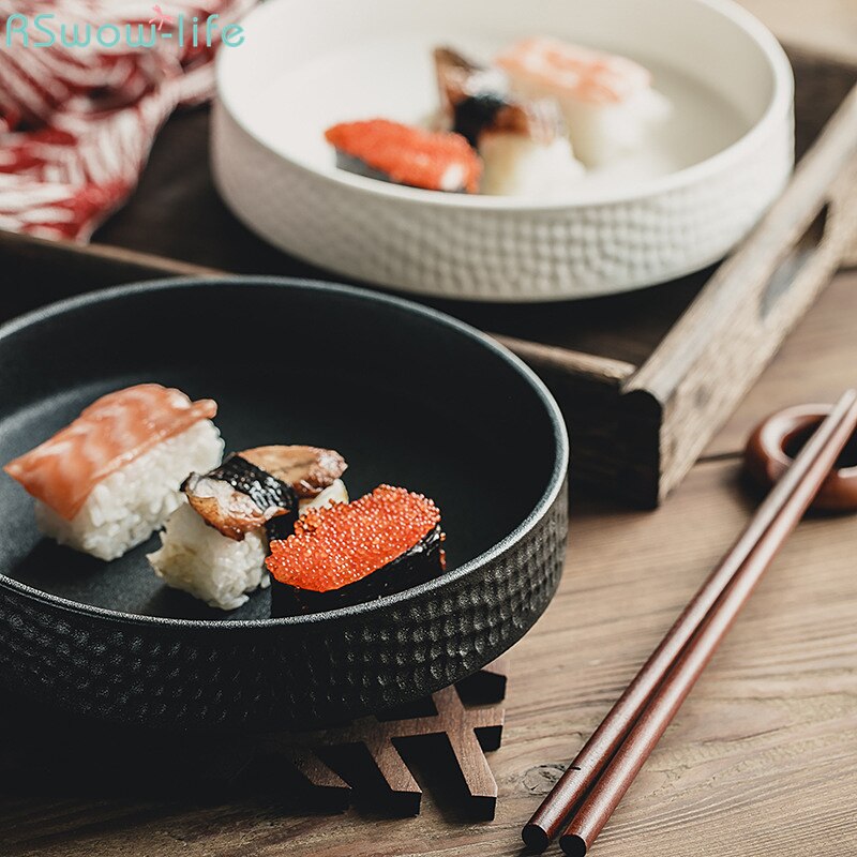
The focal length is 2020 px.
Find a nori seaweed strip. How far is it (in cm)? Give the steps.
Pixel: (369, 585)
Edge pixels: (272, 611), (444, 557)
Size in the image = √((444 − 272)² + (611 − 557)²) = 180 px
Real size ≈ 5.0 cm
Distance = focal length × real size / size in the image = 2020 × 5.0 / 180 = 56.1 cm
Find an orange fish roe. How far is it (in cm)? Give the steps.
Pixel: (352, 539)
Edge pixels: (271, 573), (434, 505)
Size in the image = √((434 − 271)² + (573 − 505)²) = 177 px
Real size ≈ 5.0 cm
Distance = focal length × real size / size in the image = 2020 × 5.0 / 177 = 57.1 cm
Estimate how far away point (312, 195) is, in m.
0.728
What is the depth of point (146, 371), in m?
0.694
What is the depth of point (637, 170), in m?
0.807
